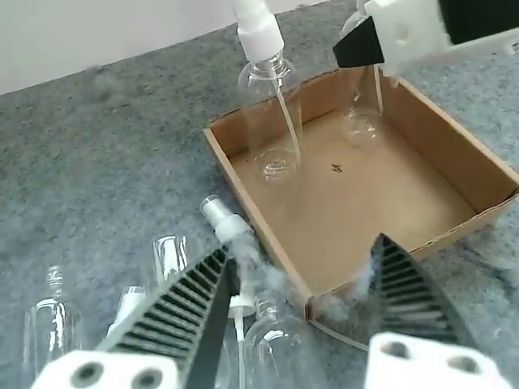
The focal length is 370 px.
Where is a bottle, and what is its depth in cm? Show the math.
Position in the image: (269, 80)
Opposite edges: (239, 91), (300, 88)
Size in pixels = sqrt((300 - 239)^2 + (91 - 88)^2) = 61 px
Actual size: about 3.9 cm
Distance = focal length * actual size / size in pixels = 370 * 3.9 / 61 = 23.7 cm
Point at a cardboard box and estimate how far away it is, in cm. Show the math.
Position in the image: (427, 185)
Opposite edges: (253, 225), (450, 118)
Size in pixels = sqrt((450 - 253)^2 + (225 - 118)^2) = 224 px
Actual size: about 15.6 cm
Distance = focal length * actual size / size in pixels = 370 * 15.6 / 224 = 25.8 cm
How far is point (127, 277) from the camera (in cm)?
25.6
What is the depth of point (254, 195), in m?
0.28
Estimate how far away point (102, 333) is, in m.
0.24
